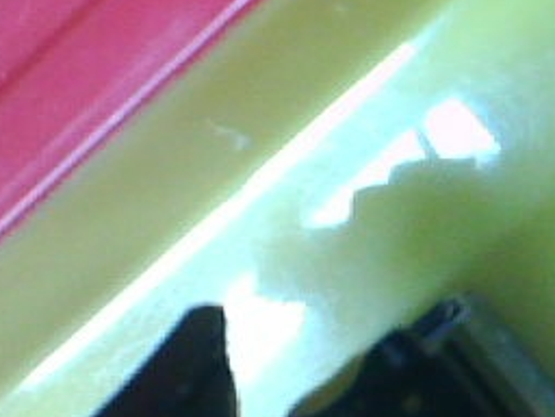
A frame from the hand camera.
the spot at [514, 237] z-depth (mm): 158
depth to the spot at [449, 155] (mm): 158
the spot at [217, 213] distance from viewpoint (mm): 169
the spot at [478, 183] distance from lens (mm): 158
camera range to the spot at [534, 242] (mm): 157
